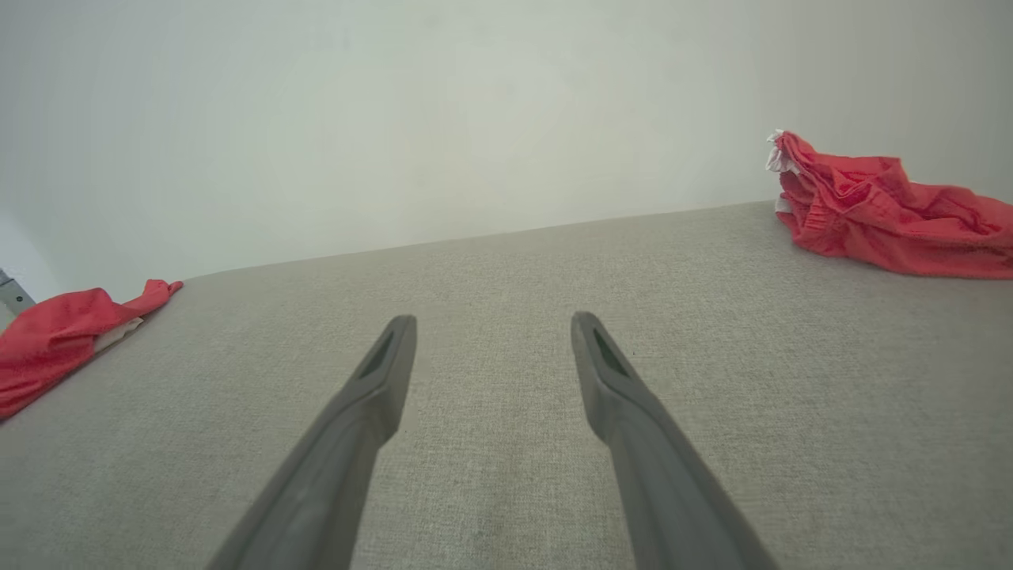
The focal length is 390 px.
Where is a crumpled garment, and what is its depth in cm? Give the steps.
Location: (878, 209)
Opposite edges: (875, 266), (901, 165)
Span in pixels = √((901 - 875)² + (266 - 165)²) = 104 px
Actual span ≈ 6.5 cm
Depth = focal length × actual span / span in pixels = 390 × 6.5 / 104 = 24.4 cm
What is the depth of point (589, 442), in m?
0.192
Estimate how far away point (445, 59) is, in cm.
51.6
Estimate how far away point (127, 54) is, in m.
0.576
